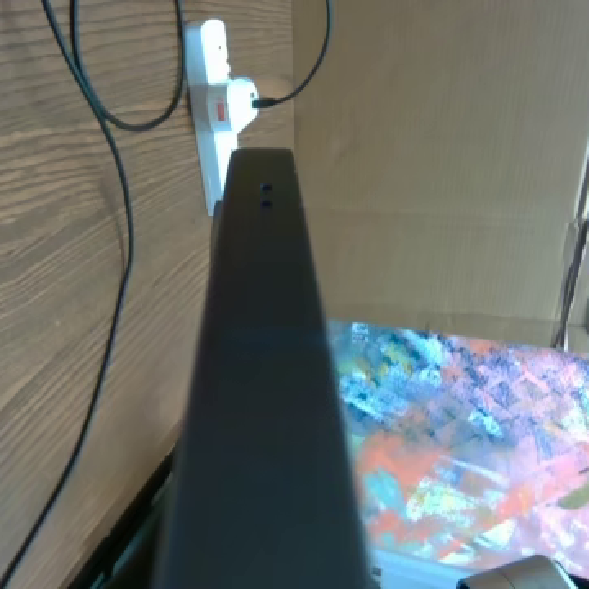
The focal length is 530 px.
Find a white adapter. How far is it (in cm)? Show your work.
Location: (223, 95)
Edge pixels: (193, 120), (256, 110)
Apparent size = √((256 − 193)² + (120 − 110)²) = 64 px
Physical size ≈ 6.7 cm
Depth = focal length × physical size ÷ apparent size = 530 × 6.7 ÷ 64 = 55.5 cm
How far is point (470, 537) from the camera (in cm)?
109.1
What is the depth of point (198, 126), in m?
0.568
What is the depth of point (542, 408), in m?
0.928
